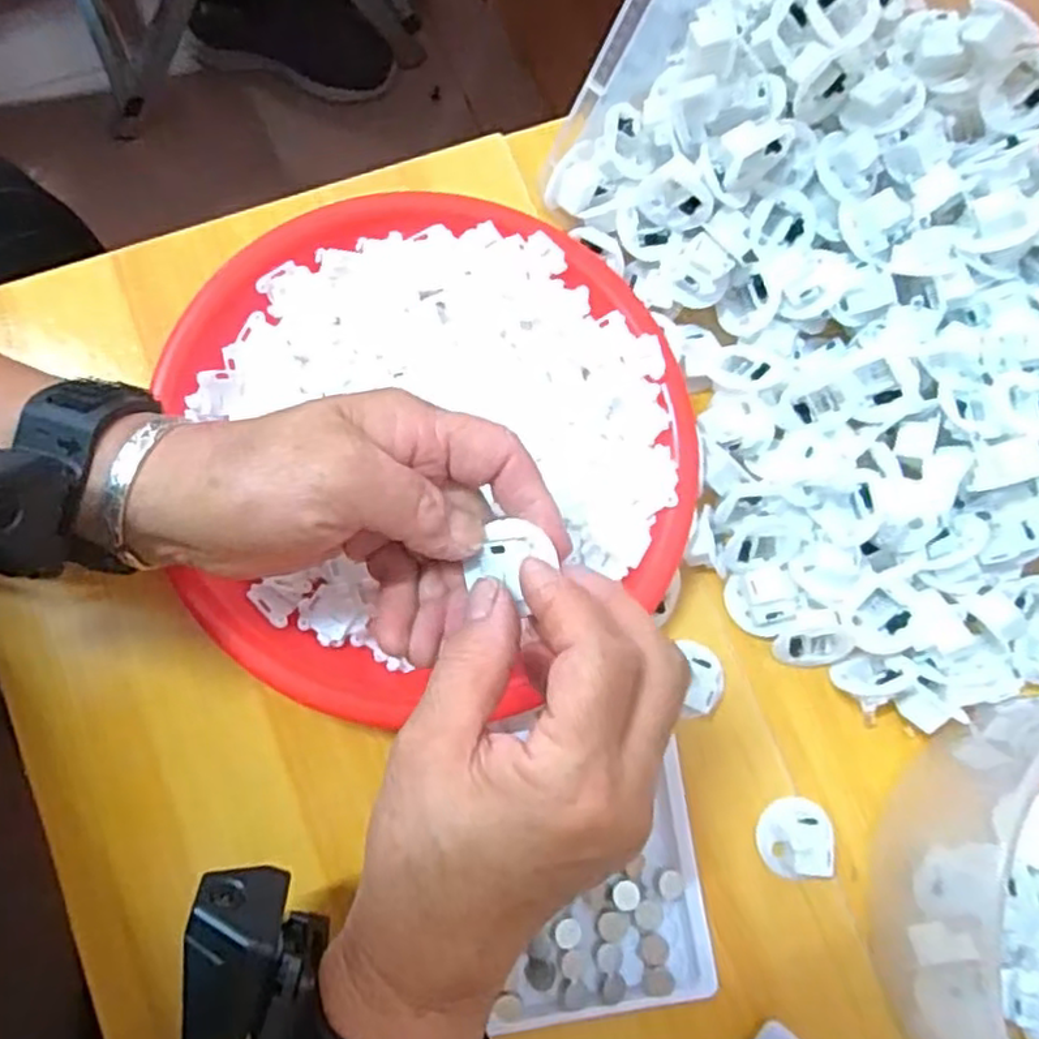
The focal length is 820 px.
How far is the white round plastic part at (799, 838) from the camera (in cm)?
34.4
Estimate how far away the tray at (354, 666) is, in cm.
35.7
